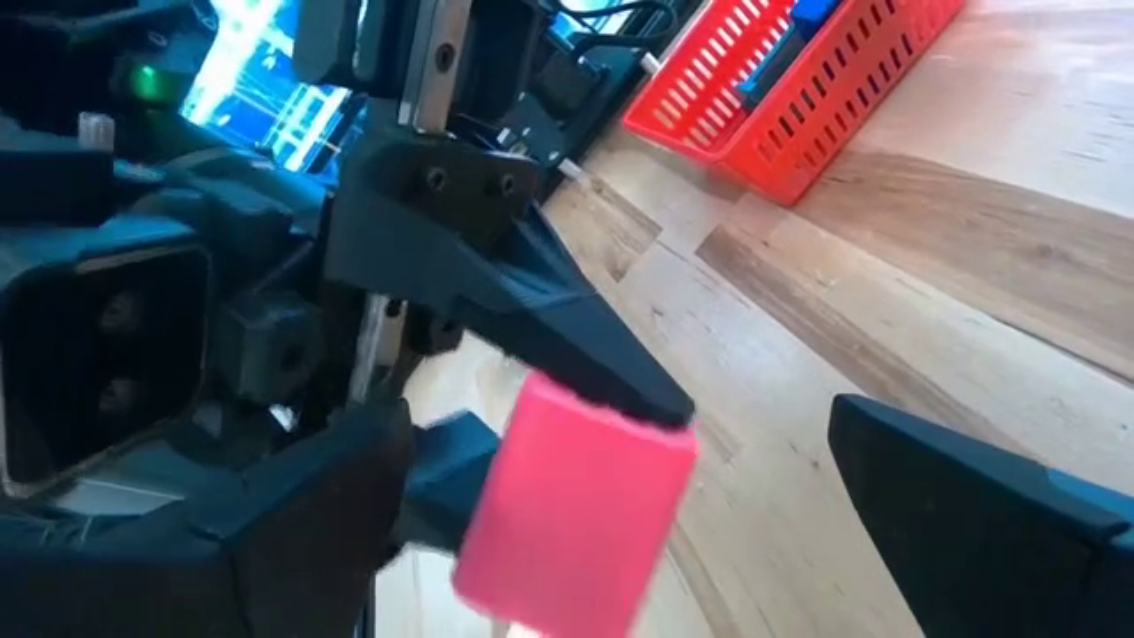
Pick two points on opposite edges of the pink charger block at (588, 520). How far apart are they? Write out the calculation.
True size ≈ 3.2 cm
Endpoints: (485, 482), (661, 548)
Size in pixels = √((661 − 485)² + (548 − 482)²) = 188 px
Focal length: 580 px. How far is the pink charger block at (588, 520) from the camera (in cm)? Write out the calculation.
Distance from the camera = focal length × true size / size in pixels = 580 × 3.2 / 188 = 9.9 cm
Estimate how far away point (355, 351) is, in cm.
14.8
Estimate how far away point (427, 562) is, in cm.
36.9
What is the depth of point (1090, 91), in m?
0.196
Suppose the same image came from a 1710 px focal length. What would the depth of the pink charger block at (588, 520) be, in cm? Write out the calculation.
Distance from the camera = focal length × true size / size in pixels = 1710 × 3.2 / 188 = 29.1 cm
